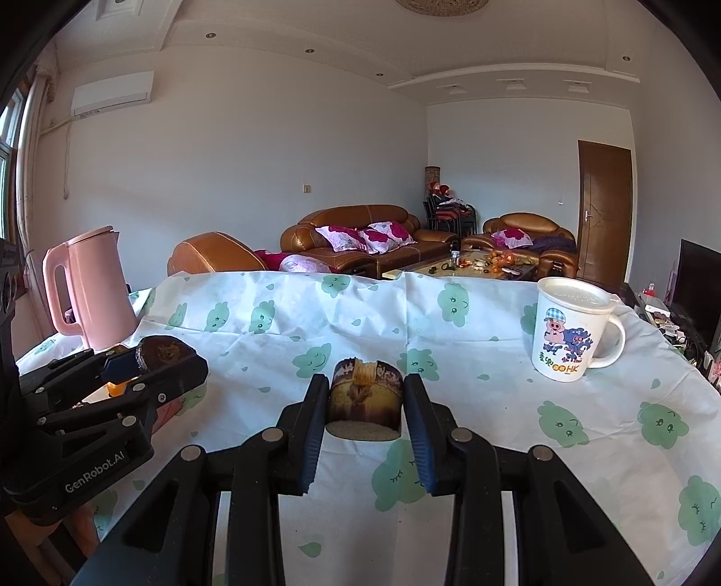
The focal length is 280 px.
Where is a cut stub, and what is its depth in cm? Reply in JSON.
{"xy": [366, 391], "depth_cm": 10.6}
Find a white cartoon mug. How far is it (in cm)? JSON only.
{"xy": [574, 314], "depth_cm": 21.4}
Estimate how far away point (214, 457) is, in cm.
6.7
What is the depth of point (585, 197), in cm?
269.8
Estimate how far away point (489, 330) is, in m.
0.342
